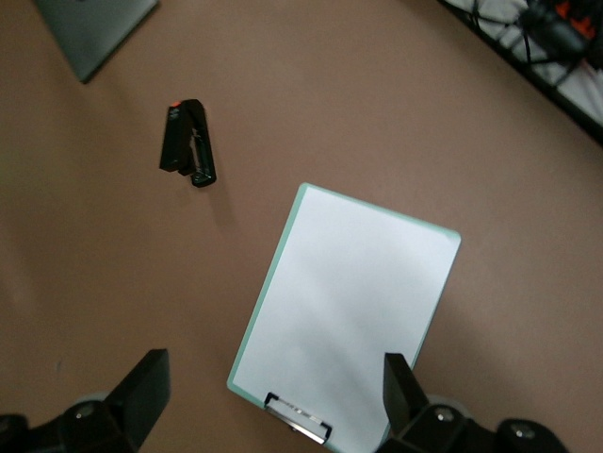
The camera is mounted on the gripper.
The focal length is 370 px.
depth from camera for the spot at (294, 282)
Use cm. Around 50 centimetres.
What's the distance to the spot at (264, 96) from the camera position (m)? Around 0.55 metres.
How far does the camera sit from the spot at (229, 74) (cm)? Around 58 centimetres.
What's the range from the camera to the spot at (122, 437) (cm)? Around 9 centimetres.
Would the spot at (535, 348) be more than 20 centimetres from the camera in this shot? Yep.
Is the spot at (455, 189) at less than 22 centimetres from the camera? Nope.
